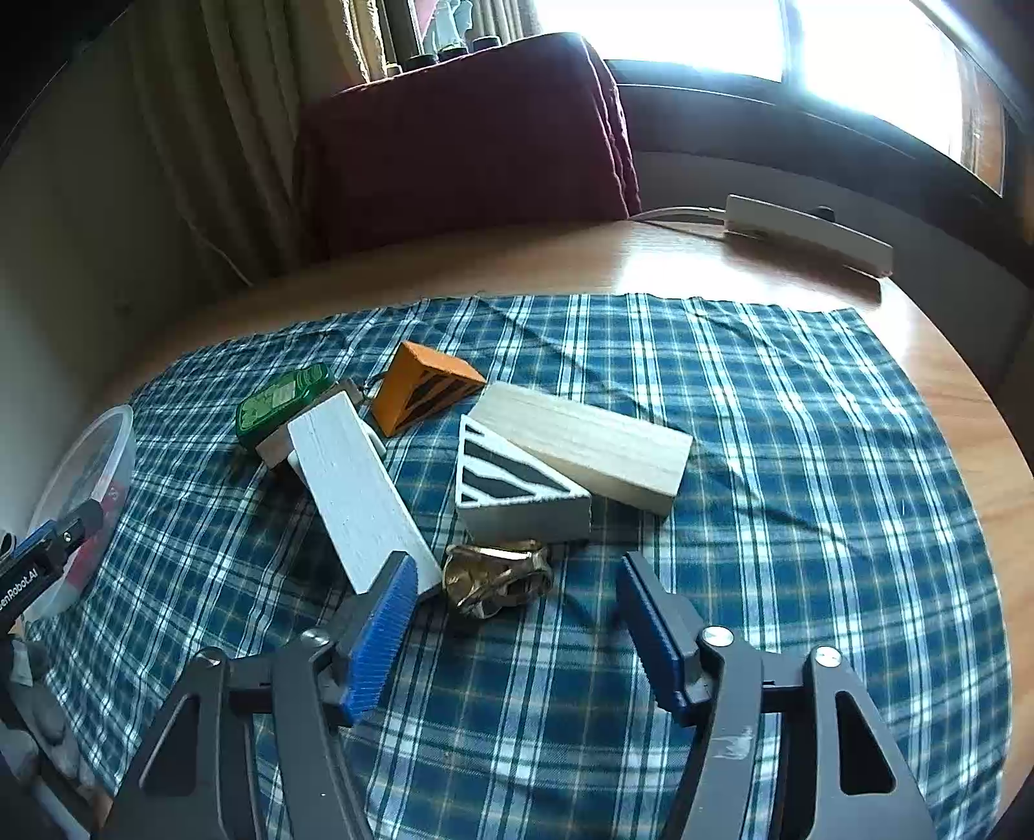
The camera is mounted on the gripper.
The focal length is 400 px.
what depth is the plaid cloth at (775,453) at approx. 14.8 centimetres
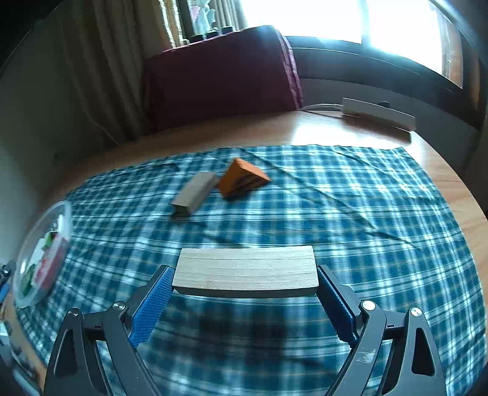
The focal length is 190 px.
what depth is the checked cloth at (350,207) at approx. 16.9 centimetres
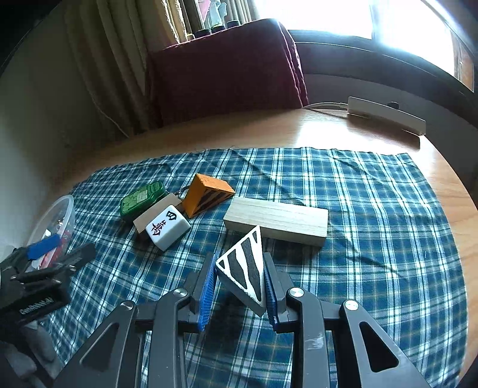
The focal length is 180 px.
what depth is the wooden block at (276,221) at approx. 15.1 centimetres
